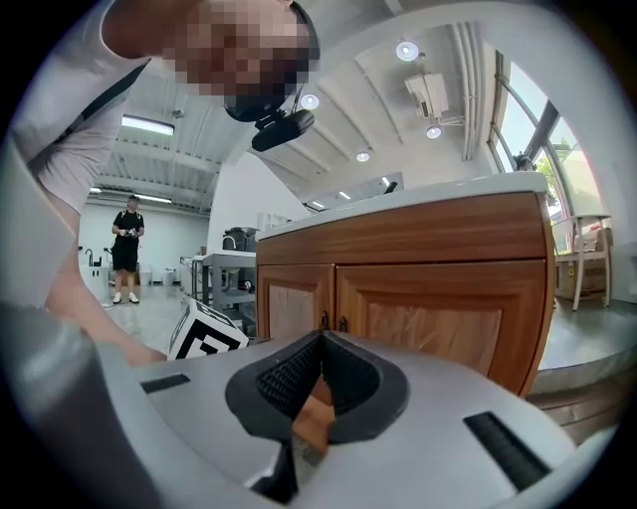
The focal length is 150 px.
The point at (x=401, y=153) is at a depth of 5.7 m.
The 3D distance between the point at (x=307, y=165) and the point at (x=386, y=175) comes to 4.3 m.
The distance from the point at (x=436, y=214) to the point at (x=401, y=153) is 8.1 m.
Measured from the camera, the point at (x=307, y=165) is 7.6 m away.
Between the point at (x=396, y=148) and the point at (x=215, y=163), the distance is 7.4 m.
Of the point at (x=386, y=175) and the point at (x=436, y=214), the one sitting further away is the point at (x=386, y=175).
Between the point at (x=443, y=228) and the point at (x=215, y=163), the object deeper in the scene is the point at (x=215, y=163).
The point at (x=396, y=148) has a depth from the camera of 5.8 m.
